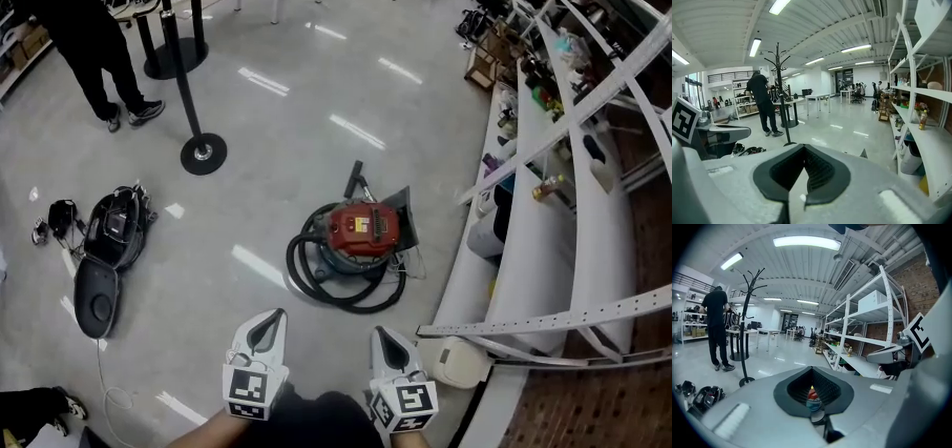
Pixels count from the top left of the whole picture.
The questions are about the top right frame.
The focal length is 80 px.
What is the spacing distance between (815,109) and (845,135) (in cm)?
222.3

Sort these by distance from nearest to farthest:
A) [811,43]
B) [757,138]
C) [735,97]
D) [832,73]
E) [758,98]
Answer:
[758,98] → [757,138] → [811,43] → [735,97] → [832,73]

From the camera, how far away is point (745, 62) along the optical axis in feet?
8.713

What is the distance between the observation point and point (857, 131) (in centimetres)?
177.0

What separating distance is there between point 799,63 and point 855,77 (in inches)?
165.98

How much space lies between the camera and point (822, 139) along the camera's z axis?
1.629 m

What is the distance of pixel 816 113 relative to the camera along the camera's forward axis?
326.8 cm

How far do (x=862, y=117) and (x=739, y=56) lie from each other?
17.643 ft

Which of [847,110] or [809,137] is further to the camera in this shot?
[847,110]

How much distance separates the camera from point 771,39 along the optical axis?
1849mm

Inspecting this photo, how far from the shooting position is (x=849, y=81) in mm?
5349

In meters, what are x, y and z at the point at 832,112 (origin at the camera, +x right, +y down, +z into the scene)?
(0.810, 0.027, 3.191)

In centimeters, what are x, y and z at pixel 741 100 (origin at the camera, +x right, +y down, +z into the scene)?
(-360.1, -52.4, 311.0)

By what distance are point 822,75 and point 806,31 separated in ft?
11.700

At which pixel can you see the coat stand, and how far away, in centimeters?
(783, 107), 114.5 centimeters

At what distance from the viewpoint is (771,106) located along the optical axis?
5.098 feet

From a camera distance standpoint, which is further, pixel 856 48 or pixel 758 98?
pixel 856 48

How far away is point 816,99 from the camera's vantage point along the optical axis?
252.7 centimetres
